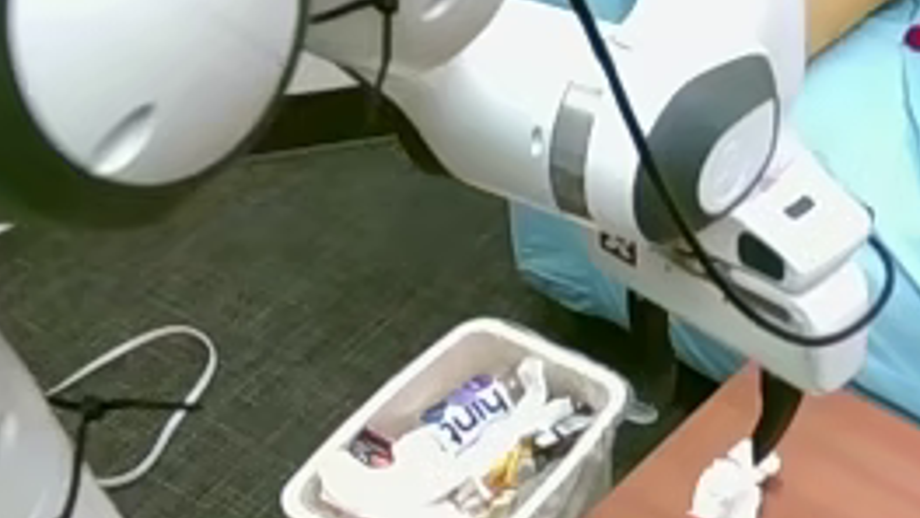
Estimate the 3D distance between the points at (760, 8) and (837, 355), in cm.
20.1
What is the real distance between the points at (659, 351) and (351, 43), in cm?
46.9
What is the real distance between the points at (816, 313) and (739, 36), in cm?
16.0
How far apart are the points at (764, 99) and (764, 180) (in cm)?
8.3
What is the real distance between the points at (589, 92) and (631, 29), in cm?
4.0
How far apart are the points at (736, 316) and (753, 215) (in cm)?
8.4
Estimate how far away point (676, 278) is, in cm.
82.4
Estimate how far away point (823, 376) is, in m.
0.769
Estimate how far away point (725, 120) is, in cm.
62.7
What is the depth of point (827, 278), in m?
0.747
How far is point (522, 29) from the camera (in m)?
0.655
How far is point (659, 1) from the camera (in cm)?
64.1
